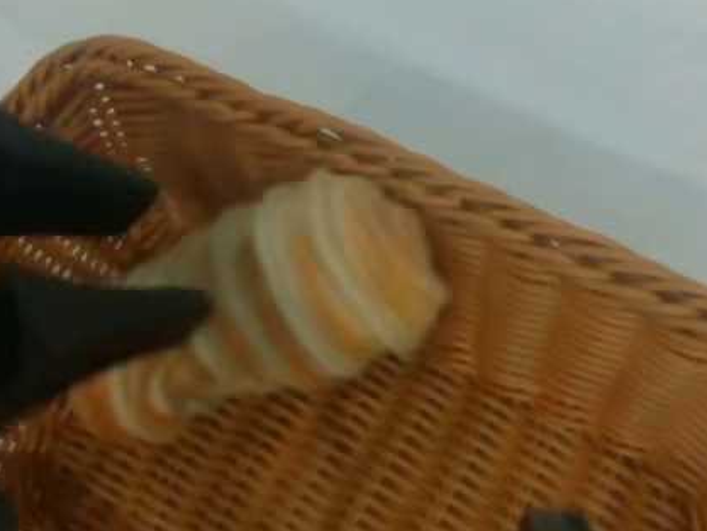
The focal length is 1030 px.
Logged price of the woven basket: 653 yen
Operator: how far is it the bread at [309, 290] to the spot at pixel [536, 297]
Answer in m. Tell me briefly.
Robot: ~0.068 meters
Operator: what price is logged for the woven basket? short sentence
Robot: The woven basket's logged price is 653 yen.
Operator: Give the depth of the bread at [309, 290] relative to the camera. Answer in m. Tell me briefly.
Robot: Looks like 0.308 meters.
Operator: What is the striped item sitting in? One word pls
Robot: Basket
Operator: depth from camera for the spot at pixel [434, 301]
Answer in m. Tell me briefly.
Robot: 0.318 meters from the camera.
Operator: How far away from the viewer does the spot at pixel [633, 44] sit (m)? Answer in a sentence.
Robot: The spot at pixel [633, 44] sits about 0.404 meters away.
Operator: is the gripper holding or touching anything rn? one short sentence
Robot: The dark fingers are at the striped, pastry-like item and look to be touching it, but a firm grip isn't clear.
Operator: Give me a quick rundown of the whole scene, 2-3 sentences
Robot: A brown woven basket sits on a plain white surface. A blurry cream and orange striped item that looks like a bread roll or pastry is inside it, towards the left. Dark gripper fingers reach in from the left edge.
